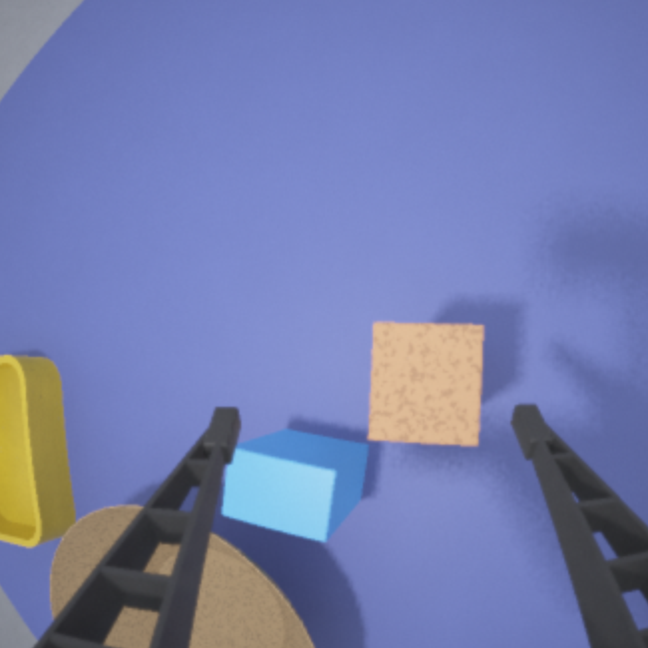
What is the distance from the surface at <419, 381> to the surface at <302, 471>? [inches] 4.0
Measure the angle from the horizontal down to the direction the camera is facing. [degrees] 73
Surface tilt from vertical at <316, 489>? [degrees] 90
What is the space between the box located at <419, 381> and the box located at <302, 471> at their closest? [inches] 1.5
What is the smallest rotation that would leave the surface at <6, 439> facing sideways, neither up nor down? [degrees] 90
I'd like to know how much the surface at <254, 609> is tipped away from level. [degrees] 0
